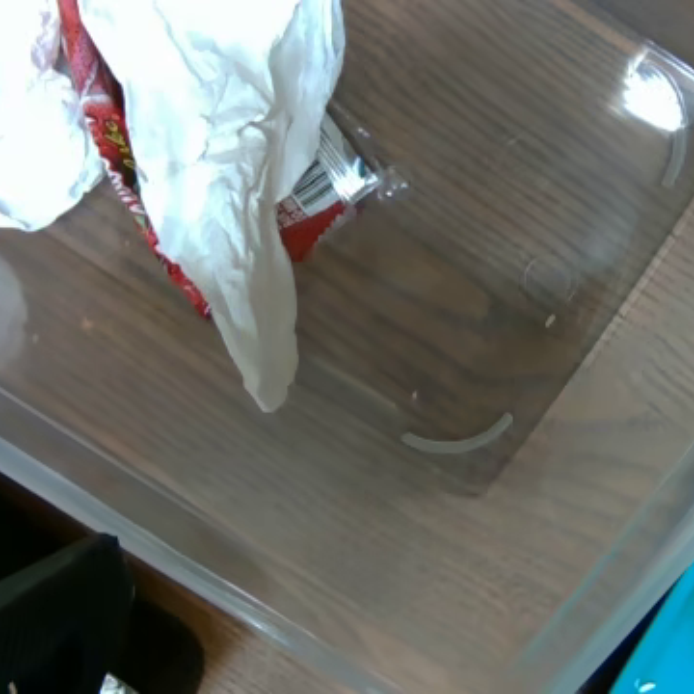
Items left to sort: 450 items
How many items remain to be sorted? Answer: There are 450 items left to be sorted.
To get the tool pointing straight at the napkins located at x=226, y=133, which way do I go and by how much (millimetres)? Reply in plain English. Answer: Getting the TCP in line with the napkins located at x=226, y=133 takes 53 mm to the left and 51 mm up.
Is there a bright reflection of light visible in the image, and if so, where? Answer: Yes, a bright reflection is visible near the upper-right corner of the image.
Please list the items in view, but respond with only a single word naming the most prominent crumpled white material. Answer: Tissue
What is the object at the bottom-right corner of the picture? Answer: A bright blue object
